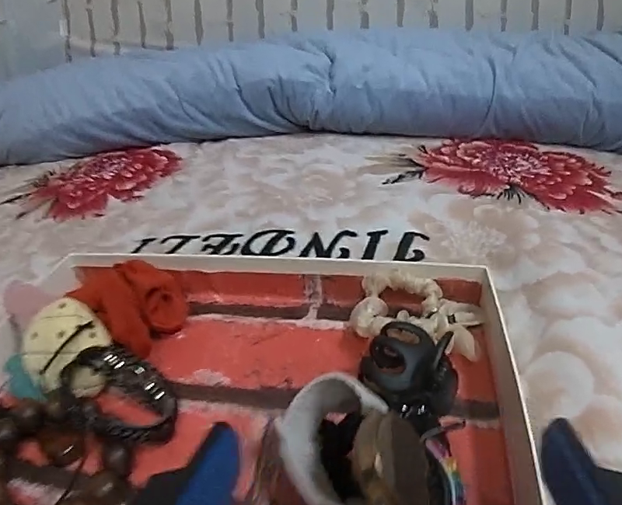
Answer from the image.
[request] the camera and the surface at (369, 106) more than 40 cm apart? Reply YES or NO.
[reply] YES
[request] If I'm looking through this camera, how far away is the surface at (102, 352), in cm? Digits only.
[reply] 25.5
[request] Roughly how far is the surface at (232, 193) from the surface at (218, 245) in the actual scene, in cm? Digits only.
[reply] 13.2
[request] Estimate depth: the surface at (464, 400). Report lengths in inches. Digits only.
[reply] 9.7
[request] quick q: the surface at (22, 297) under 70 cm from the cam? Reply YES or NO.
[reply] YES
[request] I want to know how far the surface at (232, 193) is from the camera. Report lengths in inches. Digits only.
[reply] 21.6
